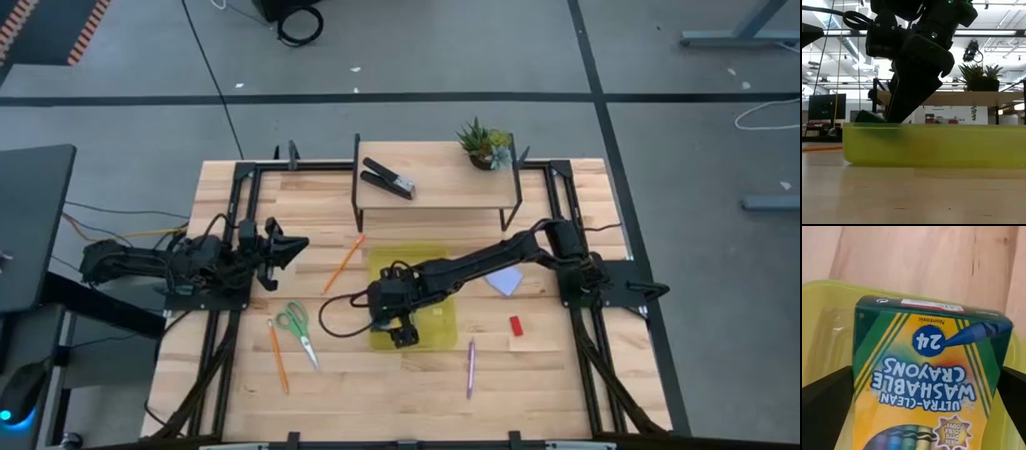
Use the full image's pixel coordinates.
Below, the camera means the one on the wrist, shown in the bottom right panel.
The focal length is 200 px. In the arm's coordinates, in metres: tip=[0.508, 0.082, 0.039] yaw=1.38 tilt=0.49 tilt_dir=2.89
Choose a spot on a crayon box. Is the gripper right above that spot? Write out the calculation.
Crayon box: pixel (926, 384)
Going straight down, the gripper lands at: (928, 373)
Gap right in the picture ≈ -0.002 m
Gap up in the picture ≈ -0.004 m
Picture right, in the arm's axes = (cos(yaw), sin(yaw)) = (cos(1.38), sin(1.38)) = (0.190, 0.982)
Picture up, in the arm's axes = (-sin(yaw), cos(yaw)) = (-0.982, 0.190)
Move = gap right * picture right + gap up * picture up = -0.002 * (0.190, 0.982) + (-0.004) * (-0.982, 0.190) = (0.004, -0.003) m
Target = tip + move = (0.508, 0.082) + (0.004, -0.003) = (0.512, 0.079) m
Distance to move = sqrt(0.004^2 + (-0.003)^2) = 0.005 m
Lined up (within 0.02 m)? 0.005 < 0.02, so yes
